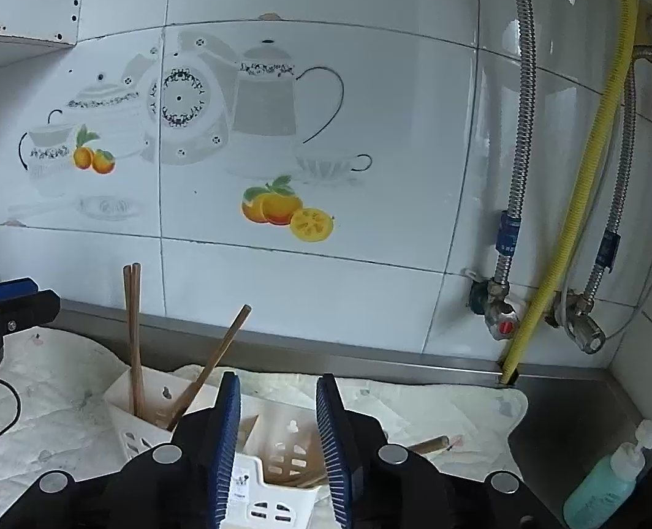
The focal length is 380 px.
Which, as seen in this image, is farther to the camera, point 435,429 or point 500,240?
point 435,429

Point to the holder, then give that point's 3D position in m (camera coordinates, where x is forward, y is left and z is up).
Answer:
(276, 504), at (0.266, 0.036, -0.199)

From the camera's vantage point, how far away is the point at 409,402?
0.429 m

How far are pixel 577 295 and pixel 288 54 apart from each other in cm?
42.7

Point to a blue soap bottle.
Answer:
(606,480)

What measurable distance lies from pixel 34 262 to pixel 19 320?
40.8 centimetres

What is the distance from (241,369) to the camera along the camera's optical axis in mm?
439

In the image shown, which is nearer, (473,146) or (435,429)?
(473,146)

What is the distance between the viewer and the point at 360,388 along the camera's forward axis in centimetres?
42.9

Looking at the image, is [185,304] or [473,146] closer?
[473,146]

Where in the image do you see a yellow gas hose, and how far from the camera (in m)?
[576,204], 0.326 m

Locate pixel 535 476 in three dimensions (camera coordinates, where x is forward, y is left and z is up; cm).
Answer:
(40.0, -29.9, -27.7)

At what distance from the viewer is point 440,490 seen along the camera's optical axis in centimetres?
6.7

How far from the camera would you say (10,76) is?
0.332m

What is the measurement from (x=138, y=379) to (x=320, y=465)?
0.181 metres

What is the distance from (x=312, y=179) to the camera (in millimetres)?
383

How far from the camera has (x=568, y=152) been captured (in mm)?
352

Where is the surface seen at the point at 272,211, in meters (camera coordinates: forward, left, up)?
(0.397, 0.056, 0.057)

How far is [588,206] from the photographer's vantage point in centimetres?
34.0

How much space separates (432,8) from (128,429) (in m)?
0.490
